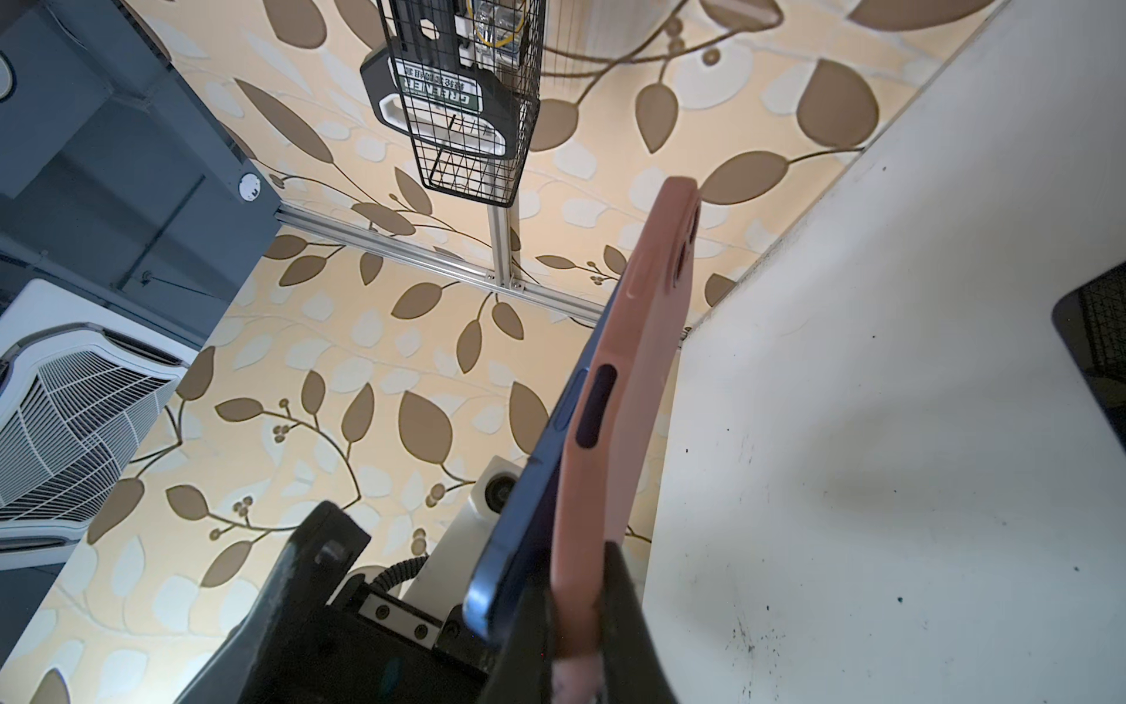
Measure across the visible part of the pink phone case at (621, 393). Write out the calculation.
Physical size ≈ 12.0 cm
Edge pixels: (556, 645), (678, 177)
Size in pixels = √((678 - 556)² + (645 - 177)²) = 484 px
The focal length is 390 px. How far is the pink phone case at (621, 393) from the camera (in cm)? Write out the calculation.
Depth = focal length · physical size / size in pixels = 390 · 12.0 / 484 = 9.7 cm
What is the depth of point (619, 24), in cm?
39.2
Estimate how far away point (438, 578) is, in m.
0.21
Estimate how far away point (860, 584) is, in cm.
27.1
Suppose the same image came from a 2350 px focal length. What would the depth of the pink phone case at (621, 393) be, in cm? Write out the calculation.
Depth = focal length · physical size / size in pixels = 2350 · 12.0 / 484 = 58.3 cm
